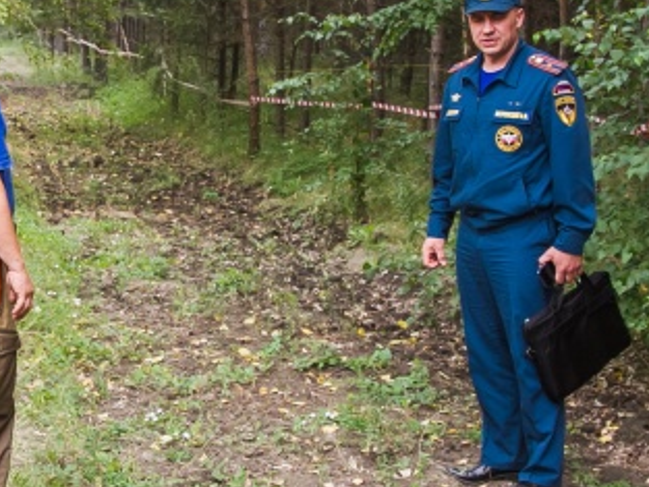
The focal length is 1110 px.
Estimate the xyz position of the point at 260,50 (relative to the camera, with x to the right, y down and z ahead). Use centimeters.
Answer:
(-126, -380, 2170)

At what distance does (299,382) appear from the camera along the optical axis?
6057mm

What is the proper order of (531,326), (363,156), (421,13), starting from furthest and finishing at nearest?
(363,156) > (421,13) > (531,326)

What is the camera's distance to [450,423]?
5.48 meters

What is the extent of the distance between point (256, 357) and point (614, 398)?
191 centimetres

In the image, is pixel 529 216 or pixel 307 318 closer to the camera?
pixel 529 216

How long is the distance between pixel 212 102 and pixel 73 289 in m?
10.3

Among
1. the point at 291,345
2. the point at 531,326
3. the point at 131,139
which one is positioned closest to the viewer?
the point at 531,326

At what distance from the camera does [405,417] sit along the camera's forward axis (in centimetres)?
555

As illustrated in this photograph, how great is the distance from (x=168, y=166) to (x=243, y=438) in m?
10.2

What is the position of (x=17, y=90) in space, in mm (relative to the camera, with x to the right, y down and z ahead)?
(-7797, -3905, 27359)

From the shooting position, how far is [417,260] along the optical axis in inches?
320

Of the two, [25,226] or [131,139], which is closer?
[25,226]

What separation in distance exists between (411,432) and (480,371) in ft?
2.24

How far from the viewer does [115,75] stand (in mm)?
26229

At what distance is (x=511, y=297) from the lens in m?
4.58

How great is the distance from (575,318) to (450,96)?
1.04 metres

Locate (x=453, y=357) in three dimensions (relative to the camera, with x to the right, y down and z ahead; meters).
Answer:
(0.71, 0.64, 6.52)

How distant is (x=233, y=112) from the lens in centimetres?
1688

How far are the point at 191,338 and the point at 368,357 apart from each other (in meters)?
1.12

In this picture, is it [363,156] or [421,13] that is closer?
[421,13]

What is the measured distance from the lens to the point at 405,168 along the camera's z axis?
1089cm

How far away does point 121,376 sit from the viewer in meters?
6.09
